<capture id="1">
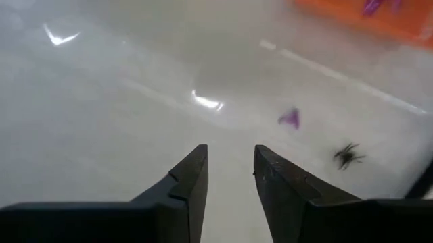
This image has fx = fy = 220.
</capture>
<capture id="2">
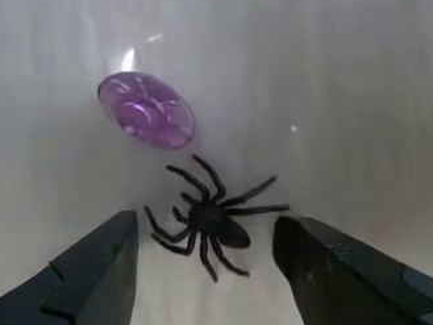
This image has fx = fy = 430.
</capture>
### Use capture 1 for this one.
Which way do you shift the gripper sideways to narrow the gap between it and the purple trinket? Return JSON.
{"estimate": "right"}

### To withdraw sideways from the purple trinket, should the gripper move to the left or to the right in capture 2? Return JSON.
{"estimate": "right"}

